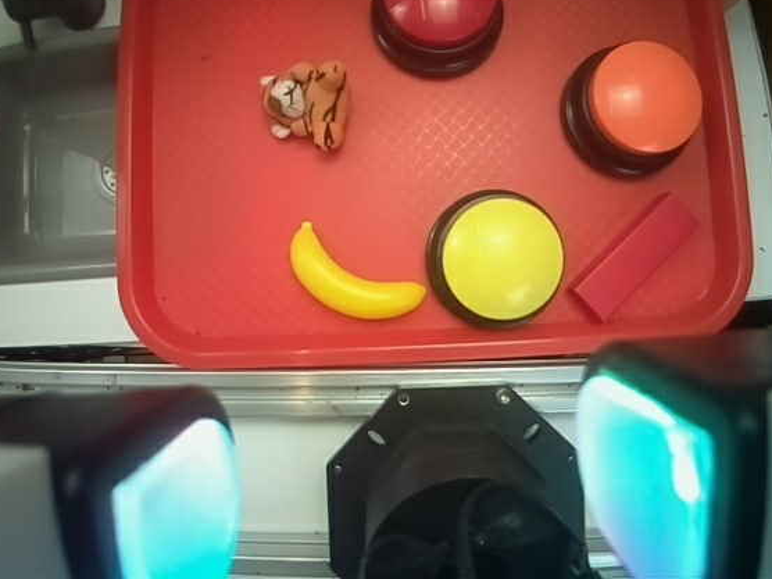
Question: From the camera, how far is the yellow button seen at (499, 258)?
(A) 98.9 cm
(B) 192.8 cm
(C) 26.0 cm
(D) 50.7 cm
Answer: C

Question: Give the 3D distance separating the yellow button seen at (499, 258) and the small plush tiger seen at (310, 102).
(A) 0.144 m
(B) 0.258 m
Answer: A

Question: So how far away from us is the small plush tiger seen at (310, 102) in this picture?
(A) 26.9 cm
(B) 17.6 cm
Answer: A

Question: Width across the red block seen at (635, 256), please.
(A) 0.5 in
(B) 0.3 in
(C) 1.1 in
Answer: C

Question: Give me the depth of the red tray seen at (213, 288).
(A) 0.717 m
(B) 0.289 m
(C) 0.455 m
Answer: B

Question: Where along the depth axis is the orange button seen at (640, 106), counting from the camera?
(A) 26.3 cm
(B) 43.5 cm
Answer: A

